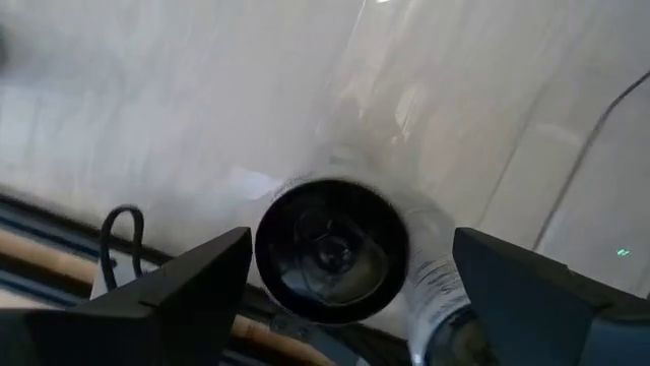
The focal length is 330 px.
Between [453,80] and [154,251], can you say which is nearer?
[453,80]

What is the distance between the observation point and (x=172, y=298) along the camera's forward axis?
0.062 m

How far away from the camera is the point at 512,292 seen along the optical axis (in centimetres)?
7.9

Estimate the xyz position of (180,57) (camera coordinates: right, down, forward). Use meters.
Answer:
(-0.111, -0.097, 0.246)

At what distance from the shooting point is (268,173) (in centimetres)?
26.2

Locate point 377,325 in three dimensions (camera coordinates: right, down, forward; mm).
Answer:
(44, 123, 289)

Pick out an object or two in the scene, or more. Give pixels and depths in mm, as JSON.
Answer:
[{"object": "upright soda can", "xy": [332, 250], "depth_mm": 108}]

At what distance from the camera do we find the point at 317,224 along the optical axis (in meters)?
0.106

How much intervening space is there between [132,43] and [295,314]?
0.242 meters

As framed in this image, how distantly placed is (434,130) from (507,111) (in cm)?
5.6

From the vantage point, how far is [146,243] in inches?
10.93

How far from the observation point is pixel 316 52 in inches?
9.54

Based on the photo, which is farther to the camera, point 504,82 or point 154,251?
point 154,251

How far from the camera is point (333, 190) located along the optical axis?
4.11 inches

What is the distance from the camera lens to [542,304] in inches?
2.74

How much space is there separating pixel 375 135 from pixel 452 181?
0.234 feet

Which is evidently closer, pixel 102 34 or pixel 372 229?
pixel 372 229

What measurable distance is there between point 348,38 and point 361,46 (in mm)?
11
